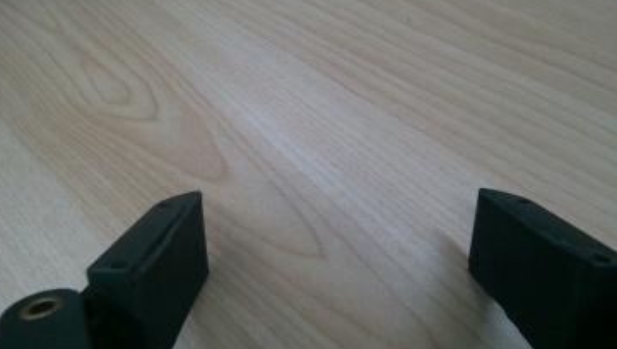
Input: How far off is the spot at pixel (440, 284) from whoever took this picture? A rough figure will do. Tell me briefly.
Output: 10 cm.
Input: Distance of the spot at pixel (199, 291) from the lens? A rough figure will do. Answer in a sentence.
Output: It's roughly 9 cm from the lens.
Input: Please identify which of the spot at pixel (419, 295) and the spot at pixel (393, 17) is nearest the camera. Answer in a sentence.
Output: That would be the spot at pixel (419, 295).
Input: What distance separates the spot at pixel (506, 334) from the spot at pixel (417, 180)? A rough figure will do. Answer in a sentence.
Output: That's roughly 5 cm.
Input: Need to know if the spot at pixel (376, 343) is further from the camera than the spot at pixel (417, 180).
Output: no
